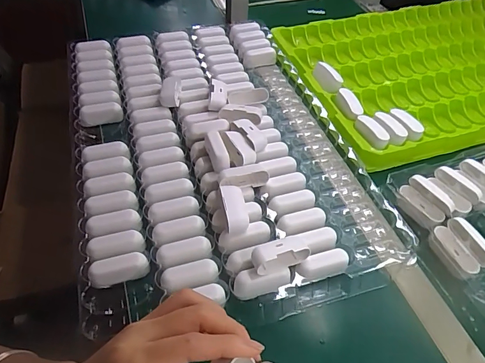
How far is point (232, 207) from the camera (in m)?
0.439
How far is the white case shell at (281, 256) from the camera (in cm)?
41.2
